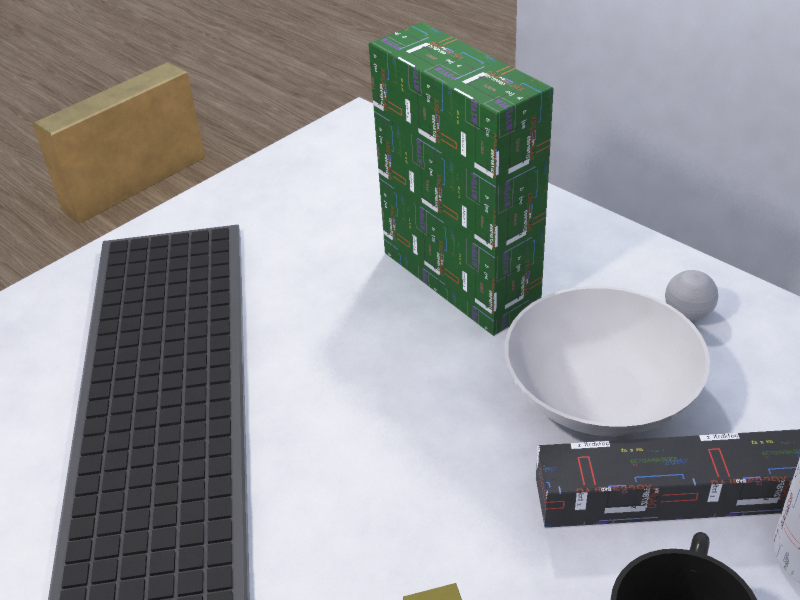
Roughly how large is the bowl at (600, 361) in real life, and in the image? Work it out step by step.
True size ≈ 15.0 cm
Opposite edges: (506, 361), (709, 361)
Size in the image = 709 - 506 = 203 px
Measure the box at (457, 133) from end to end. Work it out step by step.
True size ≈ 22.3 cm
Opposite edges: (448, 301), (462, 42)
Size in the image = √((462 - 448)² + (301 - 42)²) = 259 px
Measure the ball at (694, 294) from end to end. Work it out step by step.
True size ≈ 4.1 cm
Opposite edges: (673, 278), (713, 309)
Size in the image = √((713 - 673)² + (309 - 278)²) = 51 px
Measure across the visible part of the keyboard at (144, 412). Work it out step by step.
True size ≈ 13.2 cm
Opposite edges: (76, 412), (244, 412)
Size in the image = 244 - 76 = 168 px
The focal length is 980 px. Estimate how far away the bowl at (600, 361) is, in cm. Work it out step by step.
Depth = focal length × true size / size in the image = 980 × 15.0 / 203 = 72.4 cm
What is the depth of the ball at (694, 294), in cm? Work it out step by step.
Depth = focal length × true size / size in the image = 980 × 4.1 / 51 = 78.8 cm
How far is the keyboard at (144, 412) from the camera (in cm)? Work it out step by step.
Depth = focal length × true size / size in the image = 980 × 13.2 / 168 = 77.0 cm
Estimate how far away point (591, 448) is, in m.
0.678
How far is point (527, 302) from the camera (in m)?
0.830
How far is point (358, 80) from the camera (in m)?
3.097
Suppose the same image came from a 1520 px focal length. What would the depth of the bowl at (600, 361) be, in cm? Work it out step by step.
Depth = focal length × true size / size in the image = 1520 × 15.0 / 203 = 112.3 cm
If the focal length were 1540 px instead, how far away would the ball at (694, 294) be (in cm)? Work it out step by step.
Depth = focal length × true size / size in the image = 1540 × 4.1 / 51 = 123.8 cm
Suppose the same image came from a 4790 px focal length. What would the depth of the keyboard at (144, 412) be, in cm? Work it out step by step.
Depth = focal length × true size / size in the image = 4790 × 13.2 / 168 = 376.4 cm
